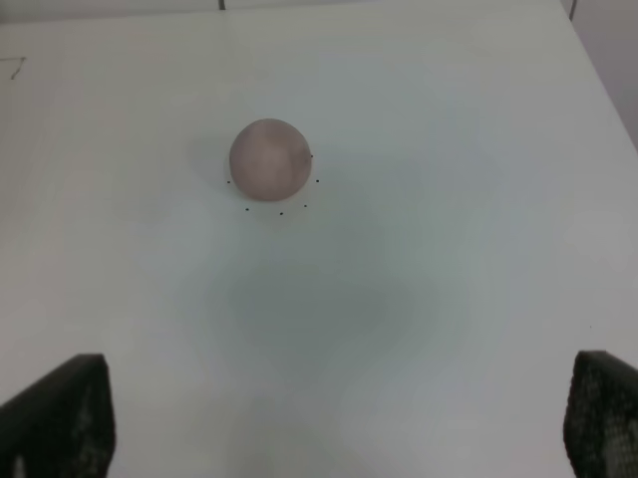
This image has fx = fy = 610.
Input: I want to know how far the peach at (268, 160) is from the camera. I need it in cm. Just the number.
Output: 43.9
Input: Which is more close to camera, the surface at (131, 310) or the surface at (541, 53)?
Output: surface at (131, 310)
Input: The surface at (247, 104) and the surface at (347, 213): which is further from the camera?
Output: surface at (247, 104)
